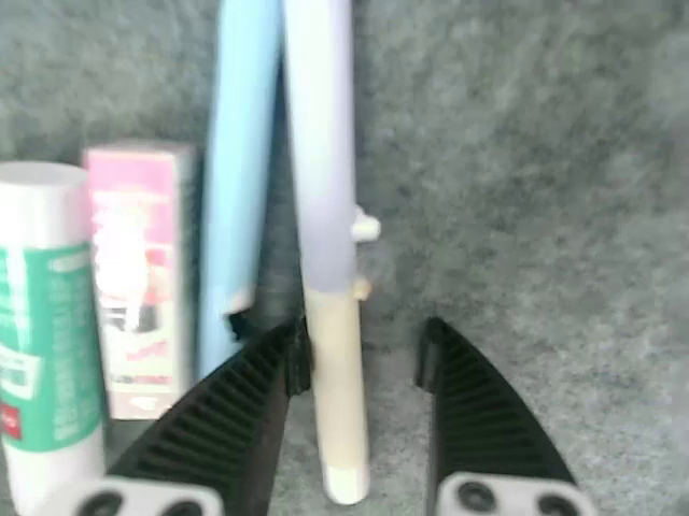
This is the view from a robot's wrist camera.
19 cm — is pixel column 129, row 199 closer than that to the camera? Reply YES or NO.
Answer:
YES.
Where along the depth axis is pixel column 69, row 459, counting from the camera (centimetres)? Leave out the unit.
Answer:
11.0
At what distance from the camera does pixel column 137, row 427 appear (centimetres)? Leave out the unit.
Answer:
13.2
